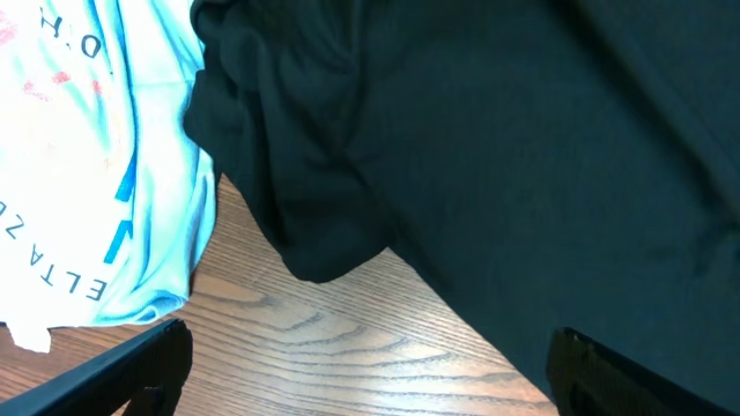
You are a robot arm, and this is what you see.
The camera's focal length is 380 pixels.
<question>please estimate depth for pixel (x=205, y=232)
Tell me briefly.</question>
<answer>Depth: 0.252 meters.</answer>
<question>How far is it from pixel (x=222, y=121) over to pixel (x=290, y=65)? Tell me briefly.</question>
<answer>Around 0.053 meters, point to point.</answer>
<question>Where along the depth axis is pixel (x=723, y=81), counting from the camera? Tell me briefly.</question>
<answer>I'd say 0.217 meters.</answer>
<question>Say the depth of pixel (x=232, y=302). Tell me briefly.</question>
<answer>The depth is 0.266 meters.</answer>
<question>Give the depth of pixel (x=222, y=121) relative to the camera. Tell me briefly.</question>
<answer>Depth: 0.223 meters.</answer>
